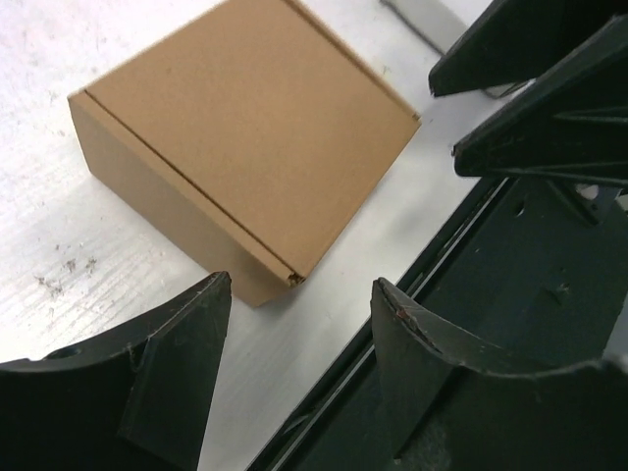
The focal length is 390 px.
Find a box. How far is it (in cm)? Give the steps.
Position in the image: (247, 132)
Opposite edges: (149, 48), (349, 219)
Span in the image = sqrt((349 - 149)**2 + (219 - 48)**2) = 263 px
True span ~ 9.9 cm
Depth = focal length * true span / span in the image = 390 * 9.9 / 263 = 14.7 cm
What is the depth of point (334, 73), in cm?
17.5
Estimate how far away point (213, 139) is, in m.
0.142
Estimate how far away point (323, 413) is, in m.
0.192
